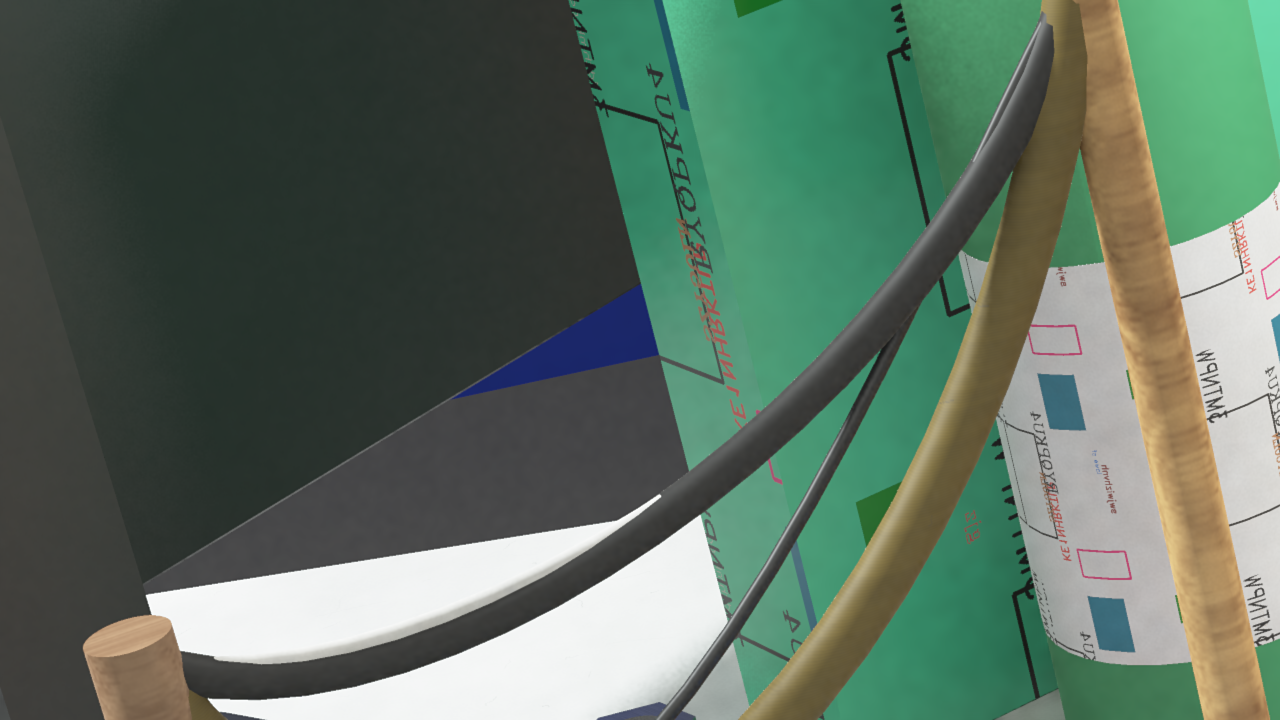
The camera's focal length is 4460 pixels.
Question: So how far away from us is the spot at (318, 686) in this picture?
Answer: 0.88 meters

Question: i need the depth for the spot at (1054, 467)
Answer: 1.17 meters

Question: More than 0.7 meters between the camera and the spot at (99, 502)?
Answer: Yes

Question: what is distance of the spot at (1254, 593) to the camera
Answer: 1.17 meters

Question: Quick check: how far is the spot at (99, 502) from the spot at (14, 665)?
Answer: 0.05 meters

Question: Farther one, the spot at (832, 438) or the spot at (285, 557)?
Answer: The spot at (285, 557)

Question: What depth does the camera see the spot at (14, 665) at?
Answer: 1.21 meters

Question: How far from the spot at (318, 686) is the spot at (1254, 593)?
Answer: 0.37 meters

